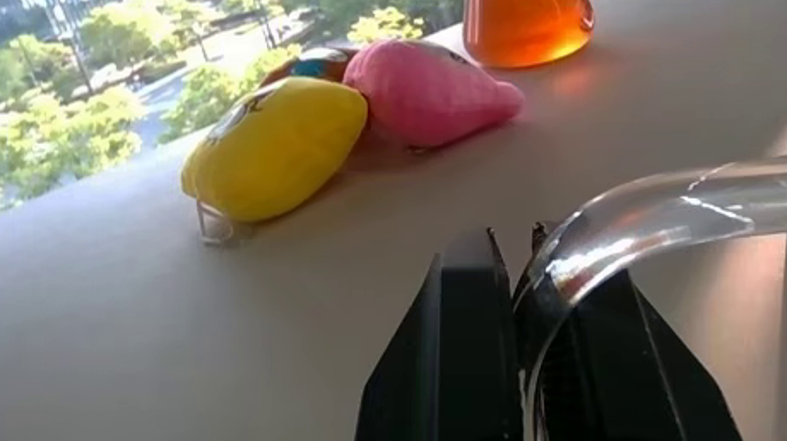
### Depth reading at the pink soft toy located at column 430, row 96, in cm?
35.3 centimeters

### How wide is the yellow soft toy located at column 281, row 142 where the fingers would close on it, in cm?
5.5 centimeters

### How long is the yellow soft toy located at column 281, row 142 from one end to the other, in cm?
8.3 centimeters

